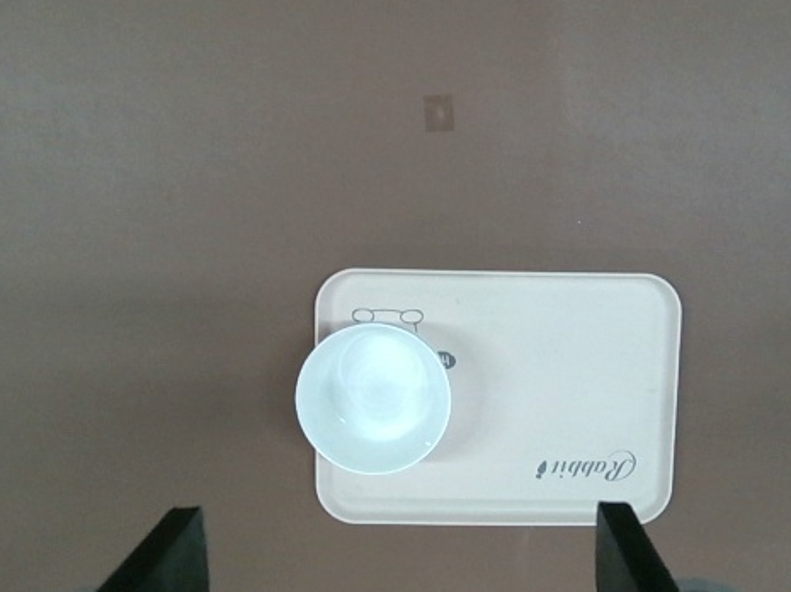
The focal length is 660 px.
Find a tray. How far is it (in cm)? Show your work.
Location: (560, 361)
Opposite edges: (494, 525), (498, 273)
Apparent span = √((498 - 494)² + (525 - 273)²) = 252 px
Actual span ≈ 22.1 cm
Depth = focal length · actual span / apparent span = 660 · 22.1 / 252 = 57.9 cm
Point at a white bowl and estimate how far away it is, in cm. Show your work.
Location: (375, 395)
Opposite edges: (296, 398), (449, 398)
Apparent span = 449 - 296 = 153 px
Actual span ≈ 11.8 cm
Depth = focal length · actual span / apparent span = 660 · 11.8 / 153 = 50.9 cm
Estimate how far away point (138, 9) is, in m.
0.53
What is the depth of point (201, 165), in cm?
54.5
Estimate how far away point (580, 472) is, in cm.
57.2
